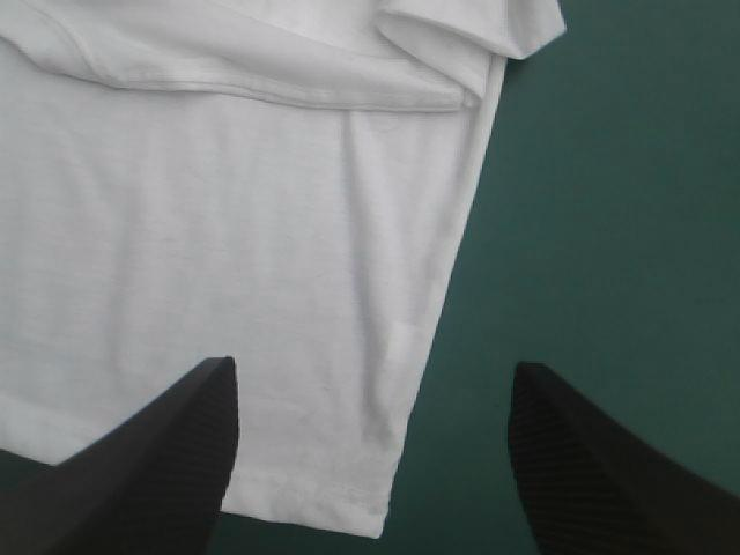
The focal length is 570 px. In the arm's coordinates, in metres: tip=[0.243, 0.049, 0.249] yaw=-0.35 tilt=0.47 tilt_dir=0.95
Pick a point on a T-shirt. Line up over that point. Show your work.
T-shirt: at (239, 178)
Going straight down, the gripper lands at: (325, 343)
Gap right in the picture ≈ -0.045 m
Gap up in the picture ≈ 0.082 m
Picture right, in the arm's axes = (cos(yaw), sin(yaw)) = (cos(-0.35), sin(-0.35)) = (0.939, -0.343)
Picture up, in the arm's axes = (-sin(yaw), cos(yaw)) = (0.343, 0.939)
Move = gap right × picture right + gap up × picture up = -0.045 × (0.939, -0.343) + 0.082 × (0.343, 0.939) = (-0.014, 0.092) m
Goal = tip + move = (0.243, 0.049) + (-0.014, 0.092) = (0.229, 0.141) m
Distance to move = √((-0.014)² + 0.092²) = 0.093 m
Lined up before the move (within 0.02 m)? 0.093 ≥ 0.02, so no
